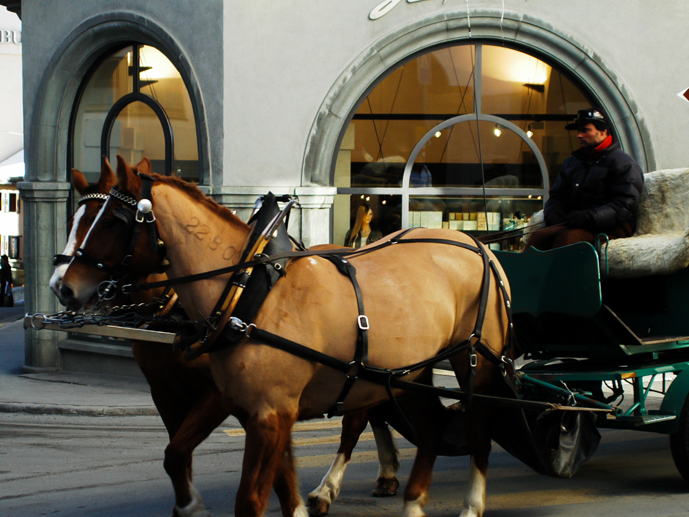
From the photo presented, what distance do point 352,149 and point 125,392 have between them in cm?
448

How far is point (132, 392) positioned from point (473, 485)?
978 centimetres

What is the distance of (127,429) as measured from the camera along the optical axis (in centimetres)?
1460

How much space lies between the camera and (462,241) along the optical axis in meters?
8.72

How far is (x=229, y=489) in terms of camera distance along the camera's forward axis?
10207 millimetres

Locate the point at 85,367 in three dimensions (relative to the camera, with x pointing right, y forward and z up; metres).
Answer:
(-3.58, 20.19, -1.51)

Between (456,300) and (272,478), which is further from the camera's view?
(456,300)

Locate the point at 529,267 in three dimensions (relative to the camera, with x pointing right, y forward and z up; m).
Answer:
(1.26, 9.96, -0.06)

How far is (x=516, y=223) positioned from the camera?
63.4 ft

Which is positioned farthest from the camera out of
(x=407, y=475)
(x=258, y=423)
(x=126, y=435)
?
(x=126, y=435)

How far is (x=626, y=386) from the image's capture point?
17.2 m

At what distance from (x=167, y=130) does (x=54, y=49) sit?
212 centimetres

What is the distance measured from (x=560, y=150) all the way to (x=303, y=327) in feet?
42.7

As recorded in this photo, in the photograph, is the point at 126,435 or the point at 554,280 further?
the point at 126,435

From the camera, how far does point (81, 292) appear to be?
6.76 metres

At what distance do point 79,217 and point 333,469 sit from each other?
10.2 ft

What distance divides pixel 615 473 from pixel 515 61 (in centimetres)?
904

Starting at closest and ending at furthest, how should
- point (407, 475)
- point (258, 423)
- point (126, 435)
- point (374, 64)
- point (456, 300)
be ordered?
point (258, 423) < point (456, 300) < point (407, 475) < point (126, 435) < point (374, 64)

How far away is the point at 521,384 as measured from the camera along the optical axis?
30.9 feet

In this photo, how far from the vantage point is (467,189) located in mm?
19492

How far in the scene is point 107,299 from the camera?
6.90 metres

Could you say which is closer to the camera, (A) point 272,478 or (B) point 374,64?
(A) point 272,478

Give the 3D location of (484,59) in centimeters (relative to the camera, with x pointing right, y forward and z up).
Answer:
(179, 1876, 255)
